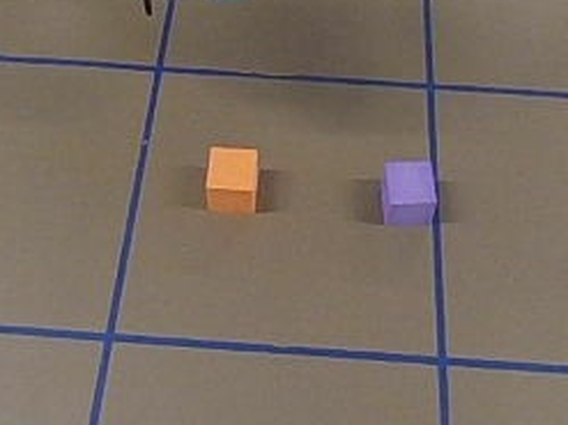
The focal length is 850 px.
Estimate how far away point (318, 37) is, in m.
1.28
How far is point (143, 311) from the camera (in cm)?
103.7
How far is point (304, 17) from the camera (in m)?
1.30
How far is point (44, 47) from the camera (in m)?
1.27
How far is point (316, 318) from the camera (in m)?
1.03
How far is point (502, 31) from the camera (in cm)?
129.4
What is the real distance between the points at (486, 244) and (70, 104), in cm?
60.3
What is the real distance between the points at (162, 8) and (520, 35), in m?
0.55
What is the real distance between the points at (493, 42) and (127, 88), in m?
0.55
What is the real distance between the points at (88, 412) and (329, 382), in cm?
27.9
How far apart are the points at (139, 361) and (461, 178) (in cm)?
48.2
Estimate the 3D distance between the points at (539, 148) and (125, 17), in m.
0.64
